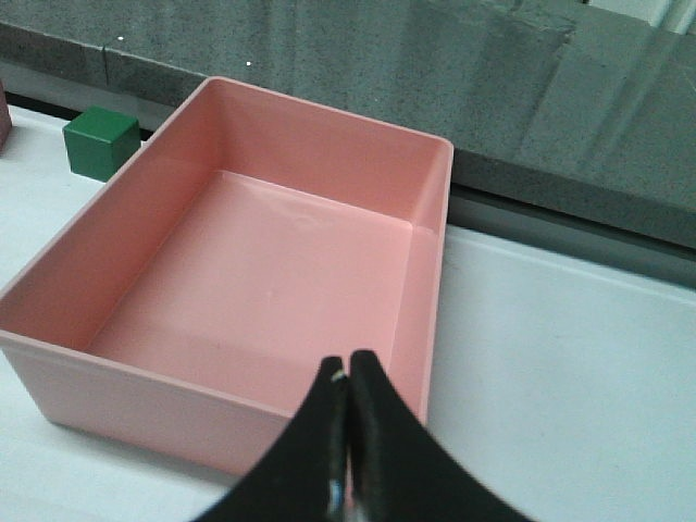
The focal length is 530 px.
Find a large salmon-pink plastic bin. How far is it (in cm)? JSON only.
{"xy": [264, 241], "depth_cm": 49.7}
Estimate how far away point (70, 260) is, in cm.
34.0
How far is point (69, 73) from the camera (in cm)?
54.0
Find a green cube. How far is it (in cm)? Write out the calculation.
Pixel: (102, 136)
Edge pixels: (89, 176), (108, 111)
Size in the image = sqrt((108 - 89)^2 + (176 - 111)^2) = 68 px
True size ≈ 6.5 cm
Distance = focal length * true size / size in the image = 530 * 6.5 / 68 = 50.7 cm
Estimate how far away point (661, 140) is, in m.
0.61
